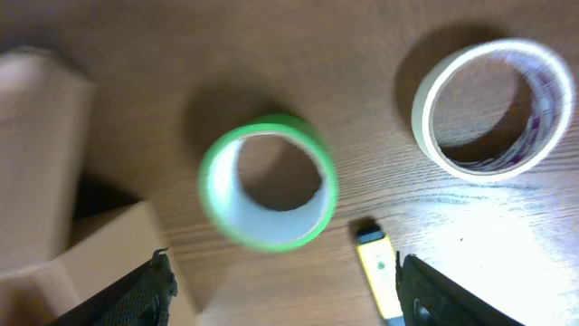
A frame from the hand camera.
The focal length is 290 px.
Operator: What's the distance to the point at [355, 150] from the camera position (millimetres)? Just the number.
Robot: 228
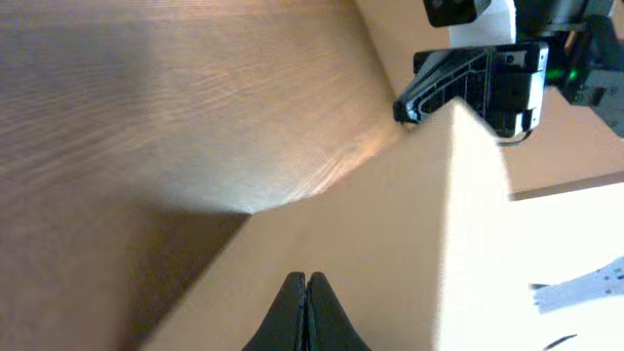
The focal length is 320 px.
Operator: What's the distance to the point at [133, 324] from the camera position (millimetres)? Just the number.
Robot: 230
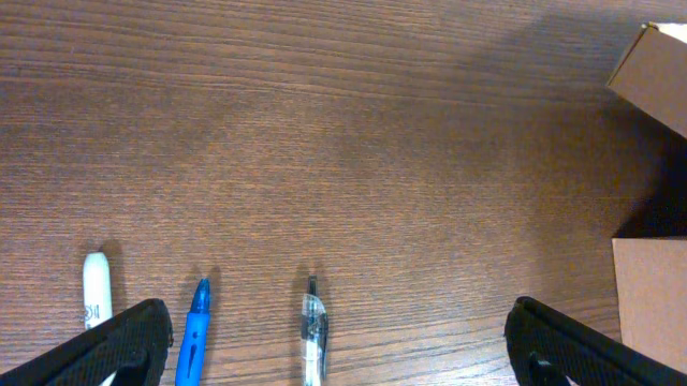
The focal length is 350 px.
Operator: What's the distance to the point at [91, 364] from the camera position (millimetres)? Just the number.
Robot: 66
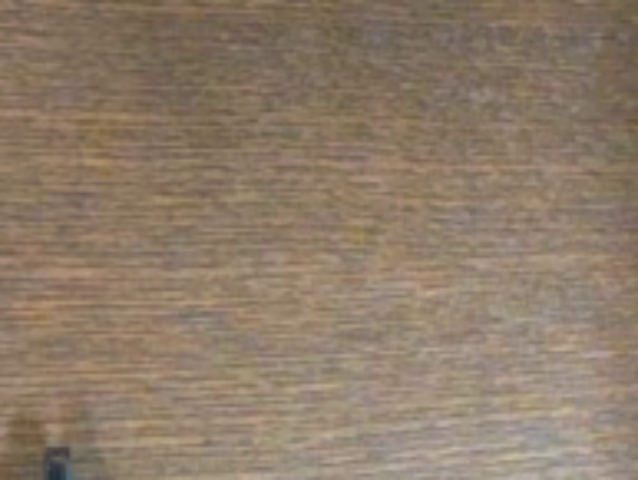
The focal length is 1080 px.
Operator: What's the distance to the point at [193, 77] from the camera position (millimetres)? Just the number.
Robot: 206
